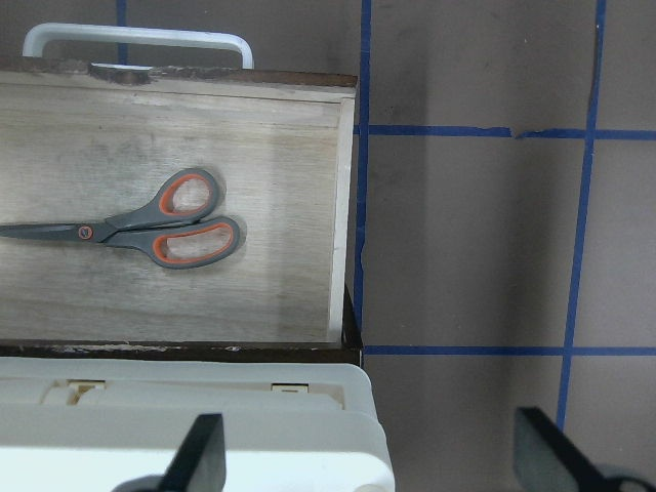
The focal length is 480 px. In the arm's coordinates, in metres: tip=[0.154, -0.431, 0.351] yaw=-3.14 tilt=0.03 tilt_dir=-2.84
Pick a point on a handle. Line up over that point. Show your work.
Handle: at (44, 33)
Where the gripper would land: (341, 302)
Offset right in the image ≈ -0.209 m
Offset up in the image ≈ 0.198 m
Image right, in the arm's axes = (cos(yaw), sin(yaw)) = (cos(-3.14), sin(-3.14)) = (-1.000, -0.002)
Image up, in the arm's axes = (-sin(yaw), cos(yaw)) = (0.002, -1.000)
Move = offset right × image right + offset up × image up = -0.209 × (-1.000, -0.002) + 0.198 × (0.002, -1.000) = (0.209, -0.198) m
Goal = tip + move = (0.154, -0.431) + (0.209, -0.198) = (0.363, -0.629) m
Distance to move = √(0.209² + (-0.198)²) = 0.288 m
Lined up already (within 0.02 m)? 0.288 ≥ 0.02, so no
